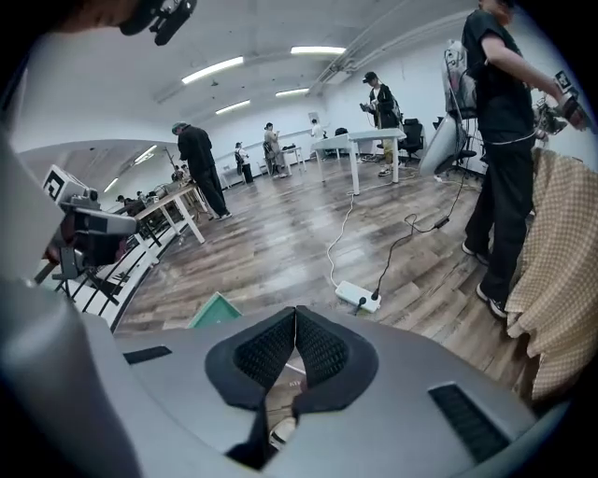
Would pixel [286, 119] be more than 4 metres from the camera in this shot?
yes

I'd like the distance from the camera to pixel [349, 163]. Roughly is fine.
3.7 metres

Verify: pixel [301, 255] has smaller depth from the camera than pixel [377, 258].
no

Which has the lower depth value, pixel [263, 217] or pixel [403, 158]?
pixel [263, 217]

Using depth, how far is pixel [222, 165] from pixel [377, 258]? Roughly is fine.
7.0 metres

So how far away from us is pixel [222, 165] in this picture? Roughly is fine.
5.6 metres

